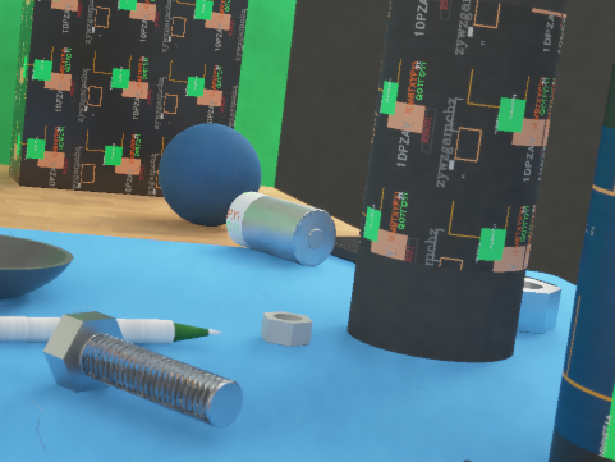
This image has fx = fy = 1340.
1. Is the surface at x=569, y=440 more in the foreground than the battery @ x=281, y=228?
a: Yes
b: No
a: Yes
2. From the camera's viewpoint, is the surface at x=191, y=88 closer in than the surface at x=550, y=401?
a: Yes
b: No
b: No
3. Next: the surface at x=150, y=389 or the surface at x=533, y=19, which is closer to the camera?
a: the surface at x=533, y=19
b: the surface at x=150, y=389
b: the surface at x=150, y=389
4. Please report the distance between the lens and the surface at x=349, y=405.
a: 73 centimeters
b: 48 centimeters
b: 48 centimeters
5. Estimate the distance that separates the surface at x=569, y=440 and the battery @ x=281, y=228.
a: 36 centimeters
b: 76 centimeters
a: 36 centimeters
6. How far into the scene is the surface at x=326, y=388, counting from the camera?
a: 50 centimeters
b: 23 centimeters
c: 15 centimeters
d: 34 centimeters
a: 50 centimeters
